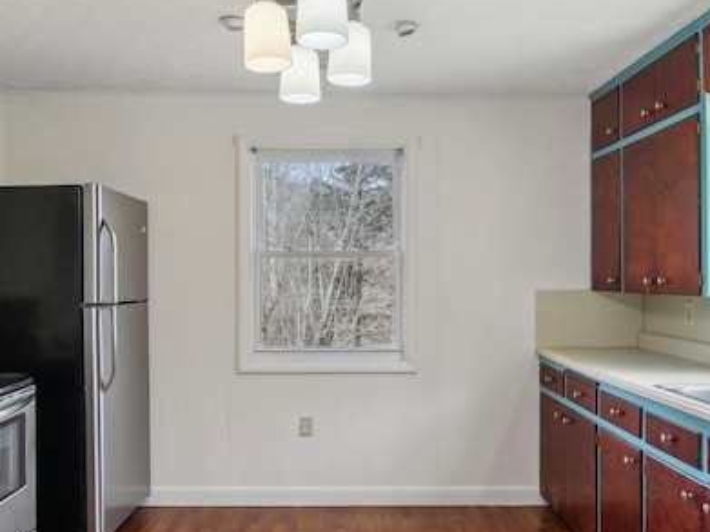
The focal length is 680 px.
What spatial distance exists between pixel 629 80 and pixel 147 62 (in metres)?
2.34

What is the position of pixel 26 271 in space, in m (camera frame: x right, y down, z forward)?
(-1.45, 0.02, 2.96)

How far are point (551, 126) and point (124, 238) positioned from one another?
2403mm

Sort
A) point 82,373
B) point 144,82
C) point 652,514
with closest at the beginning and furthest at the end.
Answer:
1. point 652,514
2. point 82,373
3. point 144,82

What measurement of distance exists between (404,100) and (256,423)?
1999 mm

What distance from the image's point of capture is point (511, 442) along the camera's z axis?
3.83 metres

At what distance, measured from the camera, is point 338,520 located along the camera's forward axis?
3.56 m

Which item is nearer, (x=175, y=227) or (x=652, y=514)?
(x=652, y=514)

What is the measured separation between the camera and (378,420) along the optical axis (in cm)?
381

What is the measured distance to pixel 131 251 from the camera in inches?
134

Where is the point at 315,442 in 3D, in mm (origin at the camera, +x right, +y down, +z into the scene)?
(-226, 989, 3798)

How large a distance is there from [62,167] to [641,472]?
128 inches

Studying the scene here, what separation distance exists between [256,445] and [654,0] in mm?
2888

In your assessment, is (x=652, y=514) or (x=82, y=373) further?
(x=82, y=373)

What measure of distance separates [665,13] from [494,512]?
2.59 metres

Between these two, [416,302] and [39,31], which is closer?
[39,31]

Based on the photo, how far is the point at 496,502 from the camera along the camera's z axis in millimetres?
3804

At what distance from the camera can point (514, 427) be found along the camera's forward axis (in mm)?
3830

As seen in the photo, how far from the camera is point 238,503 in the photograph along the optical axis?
3767 millimetres

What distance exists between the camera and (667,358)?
132 inches

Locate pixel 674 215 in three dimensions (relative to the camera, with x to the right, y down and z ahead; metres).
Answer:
(1.35, -0.21, 2.87)

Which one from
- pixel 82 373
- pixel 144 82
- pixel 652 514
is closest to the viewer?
pixel 652 514

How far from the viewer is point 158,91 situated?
148 inches
